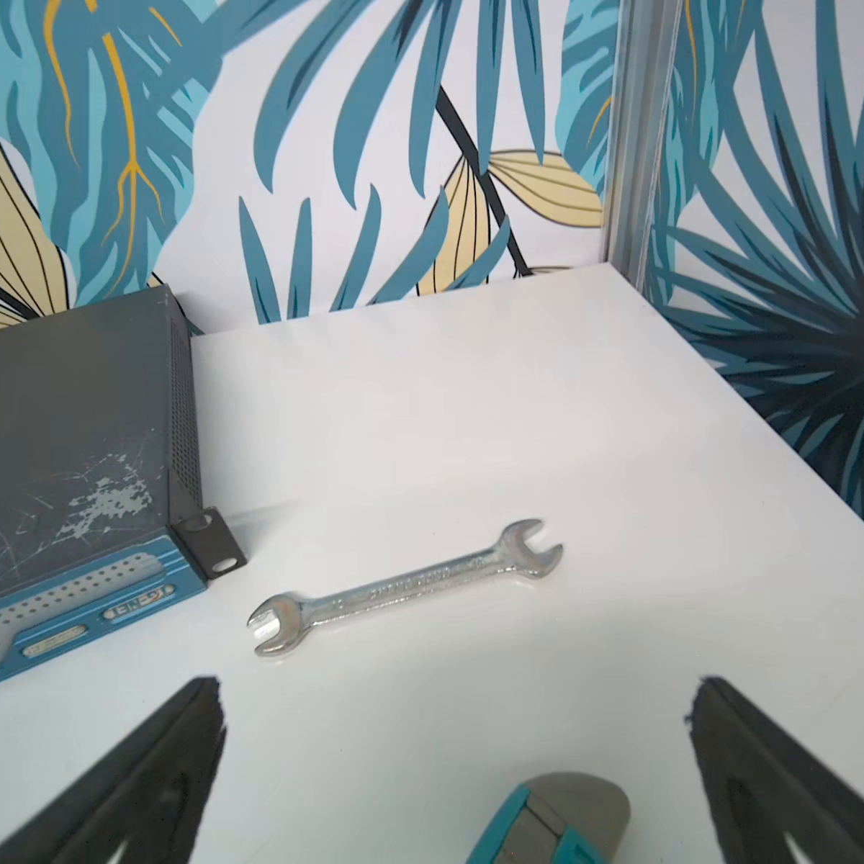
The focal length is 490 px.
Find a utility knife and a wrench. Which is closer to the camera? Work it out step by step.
Utility knife: pixel (552, 819), depth ≈ 15.5 cm
Wrench: pixel (407, 587), depth ≈ 23.8 cm
Depths: 15.5 < 23.8
Closer to the camera: utility knife
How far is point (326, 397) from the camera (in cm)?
36.1
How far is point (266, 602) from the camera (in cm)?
23.5
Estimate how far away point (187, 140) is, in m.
0.393
